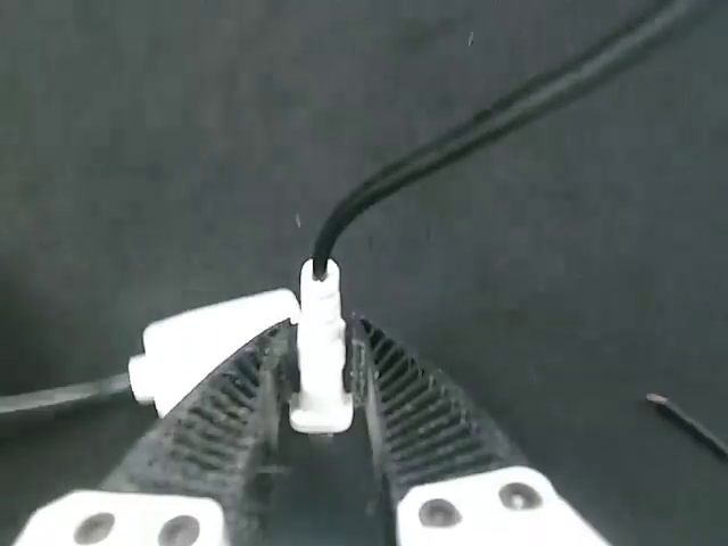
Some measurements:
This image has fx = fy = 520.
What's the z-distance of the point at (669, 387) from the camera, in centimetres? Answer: 19.9 centimetres
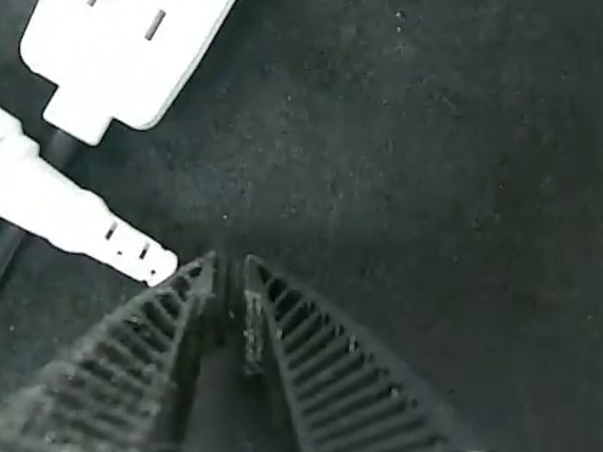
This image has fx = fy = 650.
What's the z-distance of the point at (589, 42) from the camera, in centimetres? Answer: 15.2 centimetres
